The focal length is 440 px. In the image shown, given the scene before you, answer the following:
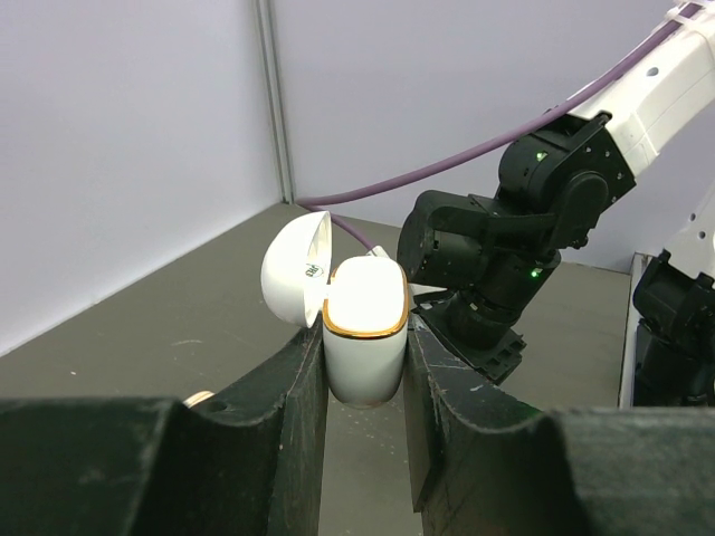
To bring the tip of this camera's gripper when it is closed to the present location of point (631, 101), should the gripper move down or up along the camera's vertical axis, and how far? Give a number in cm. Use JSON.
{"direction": "up", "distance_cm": 12.9}

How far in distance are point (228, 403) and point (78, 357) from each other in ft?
1.98

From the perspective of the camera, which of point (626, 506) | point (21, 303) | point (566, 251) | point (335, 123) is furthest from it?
point (335, 123)

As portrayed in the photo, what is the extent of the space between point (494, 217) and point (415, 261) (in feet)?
0.21

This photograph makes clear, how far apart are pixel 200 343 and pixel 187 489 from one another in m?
0.58

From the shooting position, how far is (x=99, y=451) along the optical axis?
0.104 ft

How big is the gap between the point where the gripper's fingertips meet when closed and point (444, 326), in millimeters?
260

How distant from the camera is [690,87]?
28.3 centimetres

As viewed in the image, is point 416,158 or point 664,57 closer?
point 664,57

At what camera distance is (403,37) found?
2.458 ft

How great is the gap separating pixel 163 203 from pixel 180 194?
0.126ft

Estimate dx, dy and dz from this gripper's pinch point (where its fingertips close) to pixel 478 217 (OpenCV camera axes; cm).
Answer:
(8.2, -5.6, 16.2)

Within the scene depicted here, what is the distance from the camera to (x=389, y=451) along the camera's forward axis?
426 millimetres

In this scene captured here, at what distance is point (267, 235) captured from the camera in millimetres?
855

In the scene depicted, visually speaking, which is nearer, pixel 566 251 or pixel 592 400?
pixel 592 400

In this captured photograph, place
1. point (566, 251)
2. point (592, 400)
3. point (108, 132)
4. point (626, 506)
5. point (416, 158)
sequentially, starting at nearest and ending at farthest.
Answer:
point (626, 506) < point (592, 400) < point (108, 132) < point (566, 251) < point (416, 158)

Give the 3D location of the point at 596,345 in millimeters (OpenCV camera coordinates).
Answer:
(292, 96, 543)

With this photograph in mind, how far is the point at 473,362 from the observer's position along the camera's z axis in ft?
1.24

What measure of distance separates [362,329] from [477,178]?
728mm

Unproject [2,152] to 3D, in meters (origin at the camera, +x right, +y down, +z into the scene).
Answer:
(-0.460, -0.148, 0.550)

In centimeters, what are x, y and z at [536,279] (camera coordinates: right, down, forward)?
(13.4, 0.8, 33.7)

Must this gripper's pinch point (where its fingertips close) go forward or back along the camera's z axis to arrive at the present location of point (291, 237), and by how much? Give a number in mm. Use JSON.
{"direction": "back", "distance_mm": 19}

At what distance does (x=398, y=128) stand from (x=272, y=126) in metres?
0.30

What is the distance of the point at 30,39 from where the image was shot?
55.0 centimetres

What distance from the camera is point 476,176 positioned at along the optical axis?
0.79 metres

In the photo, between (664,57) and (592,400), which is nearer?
(664,57)

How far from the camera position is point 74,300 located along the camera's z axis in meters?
0.67
